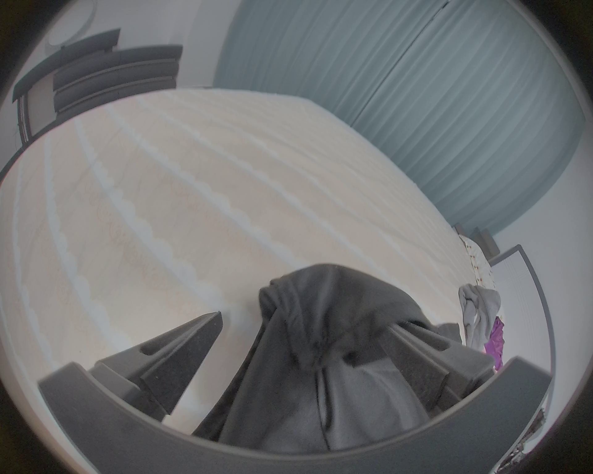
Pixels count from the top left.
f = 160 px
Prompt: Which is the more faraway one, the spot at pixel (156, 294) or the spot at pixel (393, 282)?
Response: The spot at pixel (393, 282).

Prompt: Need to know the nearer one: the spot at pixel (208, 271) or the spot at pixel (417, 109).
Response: The spot at pixel (208, 271).

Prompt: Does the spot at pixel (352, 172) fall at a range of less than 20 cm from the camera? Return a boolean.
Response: False

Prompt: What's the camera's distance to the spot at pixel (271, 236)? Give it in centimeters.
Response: 16.5 cm.

